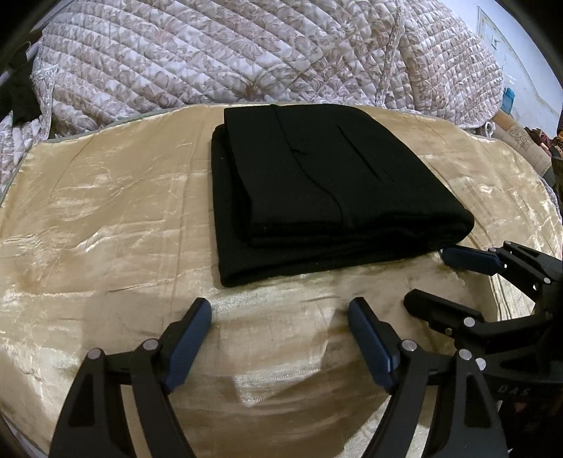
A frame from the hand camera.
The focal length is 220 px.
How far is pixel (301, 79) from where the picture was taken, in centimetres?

33.0

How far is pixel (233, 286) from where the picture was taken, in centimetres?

11.7

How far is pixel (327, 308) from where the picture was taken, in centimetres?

11.5

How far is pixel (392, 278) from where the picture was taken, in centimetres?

12.8

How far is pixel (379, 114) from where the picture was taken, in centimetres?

31.2

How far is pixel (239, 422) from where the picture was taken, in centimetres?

7.6

